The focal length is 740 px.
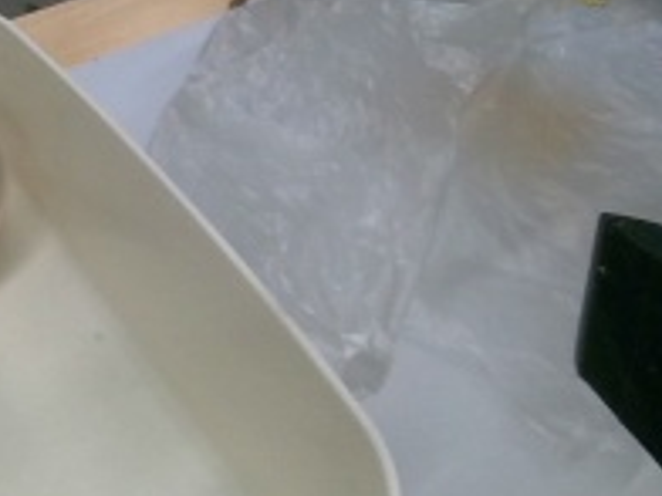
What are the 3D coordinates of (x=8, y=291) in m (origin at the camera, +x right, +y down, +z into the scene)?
(-0.138, 0.019, 0.298)

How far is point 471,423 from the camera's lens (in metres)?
0.307

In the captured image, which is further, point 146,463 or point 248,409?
point 146,463

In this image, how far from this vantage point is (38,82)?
0.897 feet

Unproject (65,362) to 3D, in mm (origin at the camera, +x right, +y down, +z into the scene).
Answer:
(-106, 46, 282)

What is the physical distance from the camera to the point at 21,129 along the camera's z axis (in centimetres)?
30.2

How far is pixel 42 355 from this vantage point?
282 millimetres

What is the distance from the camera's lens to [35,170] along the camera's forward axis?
1.016ft

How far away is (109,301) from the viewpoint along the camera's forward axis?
0.970 feet

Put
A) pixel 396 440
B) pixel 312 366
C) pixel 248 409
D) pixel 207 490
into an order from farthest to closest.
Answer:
pixel 396 440
pixel 207 490
pixel 248 409
pixel 312 366

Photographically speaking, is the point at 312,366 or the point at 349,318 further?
the point at 349,318

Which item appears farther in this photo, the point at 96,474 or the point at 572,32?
the point at 572,32

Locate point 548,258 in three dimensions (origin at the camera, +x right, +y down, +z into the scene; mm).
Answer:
(100, 4, 371)

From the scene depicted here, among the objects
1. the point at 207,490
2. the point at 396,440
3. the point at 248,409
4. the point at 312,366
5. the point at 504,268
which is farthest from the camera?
the point at 504,268

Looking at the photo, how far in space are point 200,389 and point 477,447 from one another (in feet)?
0.367

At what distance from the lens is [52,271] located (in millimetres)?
308

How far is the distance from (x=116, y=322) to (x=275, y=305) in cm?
11.5

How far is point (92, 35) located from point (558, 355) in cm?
34.0

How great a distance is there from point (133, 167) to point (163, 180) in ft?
0.060

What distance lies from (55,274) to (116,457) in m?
0.089

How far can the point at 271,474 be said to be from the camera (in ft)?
0.788

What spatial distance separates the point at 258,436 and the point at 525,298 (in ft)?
0.537

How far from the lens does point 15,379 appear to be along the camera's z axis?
0.896ft
